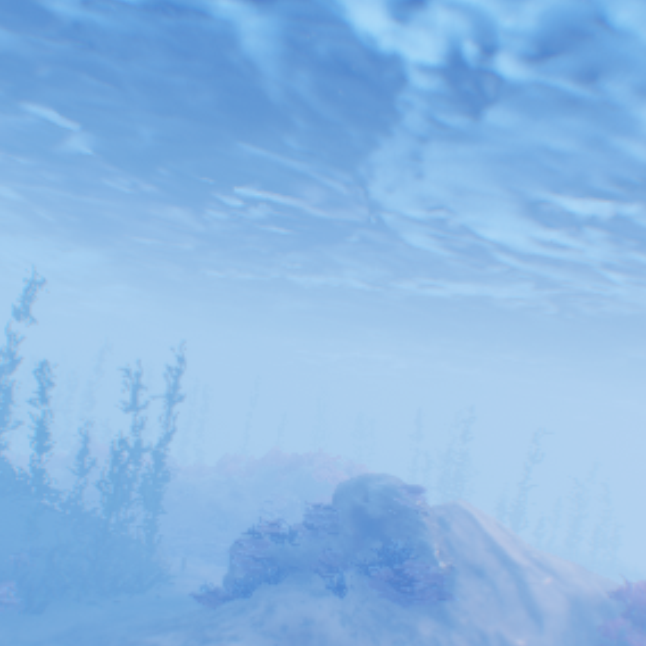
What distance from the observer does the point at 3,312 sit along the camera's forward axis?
78.2m

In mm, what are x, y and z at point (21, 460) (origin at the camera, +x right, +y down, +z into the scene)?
(-15608, 7232, 36479)

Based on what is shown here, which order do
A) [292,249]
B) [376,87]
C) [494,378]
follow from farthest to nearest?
[494,378] > [292,249] > [376,87]

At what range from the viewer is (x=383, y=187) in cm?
2208

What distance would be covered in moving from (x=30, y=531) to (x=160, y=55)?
12855 mm

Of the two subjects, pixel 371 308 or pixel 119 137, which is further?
pixel 371 308

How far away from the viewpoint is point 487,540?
16.7m

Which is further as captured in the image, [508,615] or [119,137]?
[119,137]

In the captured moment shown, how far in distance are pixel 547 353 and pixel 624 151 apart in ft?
101

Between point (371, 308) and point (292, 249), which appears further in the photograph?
point (371, 308)

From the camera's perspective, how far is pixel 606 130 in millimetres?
16596

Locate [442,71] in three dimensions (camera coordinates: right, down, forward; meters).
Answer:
(2.23, -4.51, 15.33)

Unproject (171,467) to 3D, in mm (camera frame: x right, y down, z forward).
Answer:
(-6727, 6528, 31469)

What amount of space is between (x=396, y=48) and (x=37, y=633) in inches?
587

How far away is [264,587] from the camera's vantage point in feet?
50.9

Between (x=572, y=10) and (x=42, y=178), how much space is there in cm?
1939

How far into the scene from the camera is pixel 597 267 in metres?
26.4

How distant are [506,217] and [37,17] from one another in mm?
13392

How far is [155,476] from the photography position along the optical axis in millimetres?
22296

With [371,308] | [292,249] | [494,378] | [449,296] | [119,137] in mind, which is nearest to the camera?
[119,137]

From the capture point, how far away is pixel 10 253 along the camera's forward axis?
1665 inches

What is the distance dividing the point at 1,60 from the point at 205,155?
18.8 ft

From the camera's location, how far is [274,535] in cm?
1605
